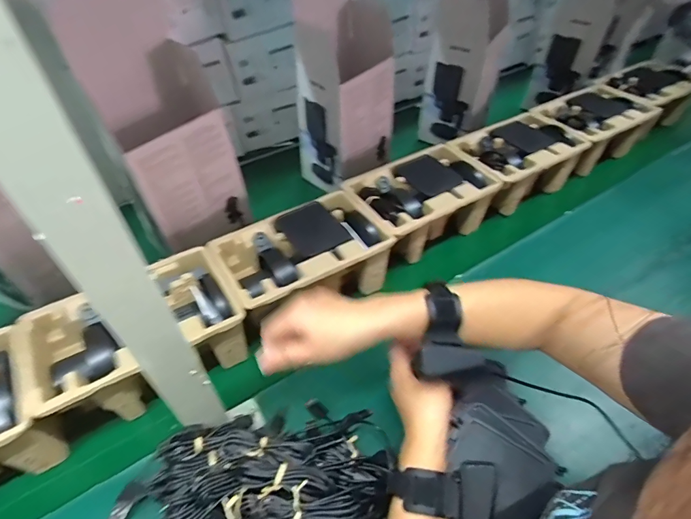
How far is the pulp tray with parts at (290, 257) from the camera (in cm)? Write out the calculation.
Endpoints: (240, 298), (395, 238)
Actual span: about 24.5 cm
Apparent span = sqrt((395 - 240)^2 + (298 - 238)^2) = 166 px
Focal length: about 400 px
Depth = focal length * actual span / apparent span = 400 * 24.5 / 166 = 59.0 cm
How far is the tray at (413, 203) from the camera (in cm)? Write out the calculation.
Endpoints: (342, 187), (502, 182)
Actual span: about 27.2 cm
Apparent span = sqrt((502 - 342)^2 + (187 - 182)^2) = 160 px
Depth = focal length * actual span / apparent span = 400 * 27.2 / 160 = 68.0 cm
